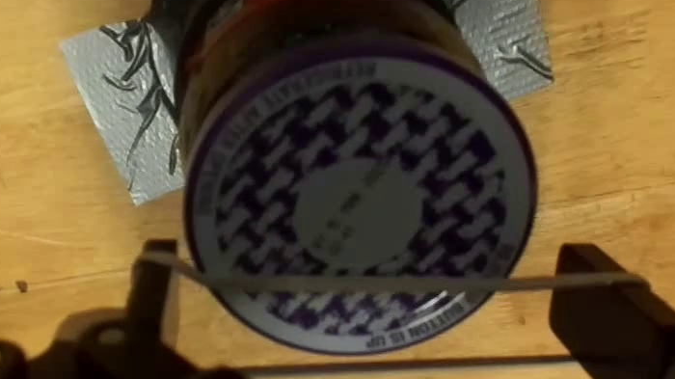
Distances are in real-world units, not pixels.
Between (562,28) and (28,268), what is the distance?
227 millimetres

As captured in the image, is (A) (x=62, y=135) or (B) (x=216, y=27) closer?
(B) (x=216, y=27)

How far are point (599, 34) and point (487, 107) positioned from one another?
0.15 metres

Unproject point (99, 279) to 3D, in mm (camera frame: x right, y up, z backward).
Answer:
(-100, -38, -287)

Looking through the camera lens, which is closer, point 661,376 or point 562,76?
point 661,376

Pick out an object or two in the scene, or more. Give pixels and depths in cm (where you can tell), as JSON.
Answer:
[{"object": "bottle", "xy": [358, 154]}, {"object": "elastic", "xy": [367, 283], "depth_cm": 14.7}]

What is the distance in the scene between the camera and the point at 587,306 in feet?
0.51

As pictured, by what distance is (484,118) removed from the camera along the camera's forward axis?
0.14 meters

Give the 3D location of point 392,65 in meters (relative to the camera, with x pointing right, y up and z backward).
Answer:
(0.010, 0.023, -0.131)

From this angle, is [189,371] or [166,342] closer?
[189,371]

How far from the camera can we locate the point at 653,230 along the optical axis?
0.31 m

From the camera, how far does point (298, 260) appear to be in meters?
0.15

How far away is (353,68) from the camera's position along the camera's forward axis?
130 millimetres

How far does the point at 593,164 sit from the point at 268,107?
0.20 meters

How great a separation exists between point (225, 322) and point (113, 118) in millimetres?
104

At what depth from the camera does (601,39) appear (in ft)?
0.89

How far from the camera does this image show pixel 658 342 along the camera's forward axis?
0.13m

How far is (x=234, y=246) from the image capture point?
143mm
